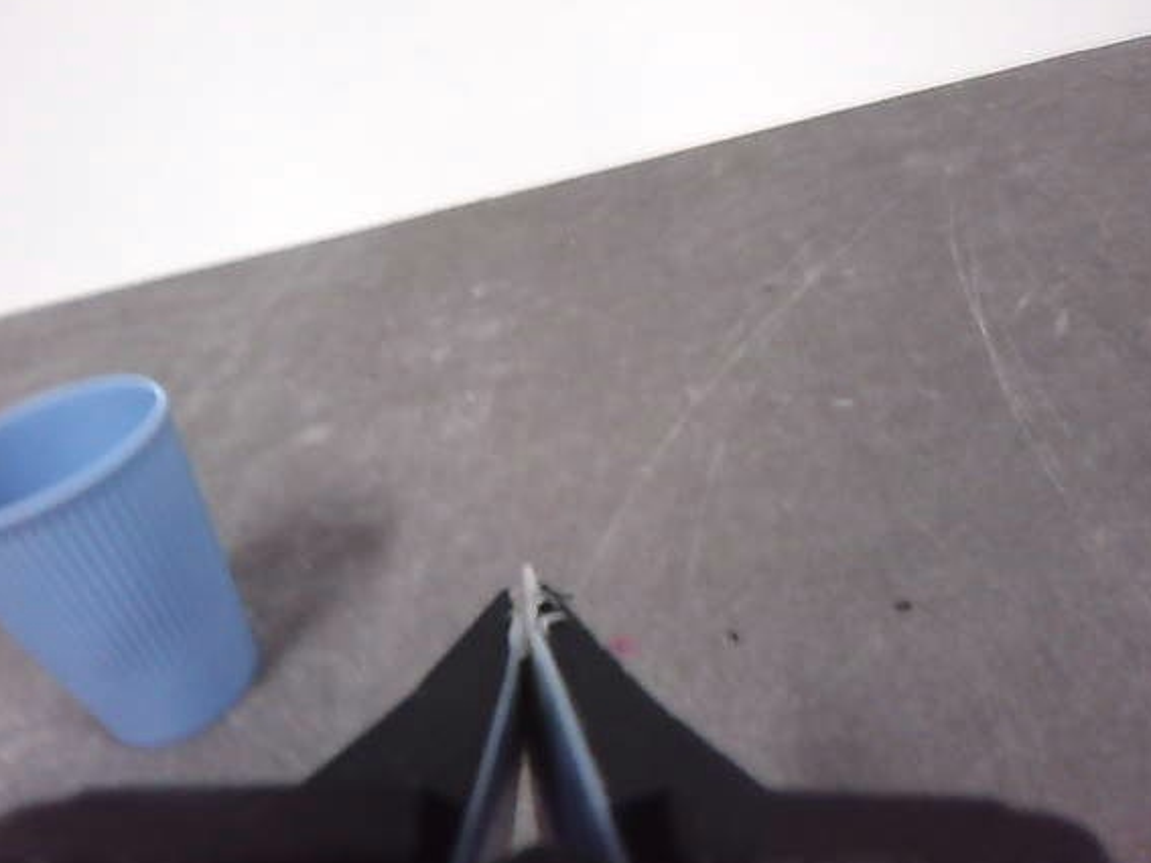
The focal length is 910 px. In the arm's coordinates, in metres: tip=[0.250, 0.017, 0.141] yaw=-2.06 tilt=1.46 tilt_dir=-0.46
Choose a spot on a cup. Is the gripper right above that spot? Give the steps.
Cup: pixel (92, 557)
Spot straight below the gripper: below the image
Gap right in the image ≈ -0.141 m
Gap up in the image ≈ 0.116 m
Image right, in the arm's axes = (cos(yaw), sin(yaw)) = (cos(-2.06), sin(-2.06)) = (-0.470, -0.883)
Image up, in the arm's axes = (-sin(yaw), cos(yaw)) = (0.883, -0.470)
Move = gap right · image right + gap up · image up = -0.141 · (-0.470, -0.883) + 0.116 · (0.883, -0.470) = (0.169, 0.070) m
Target = tip + move = (0.250, 0.017) + (0.169, 0.070) = (0.419, 0.087) m
Distance to move = √(0.169² + 0.070²) = 0.183 m
Lined up (within 0.02 m)? 0.183 ≥ 0.02, so no
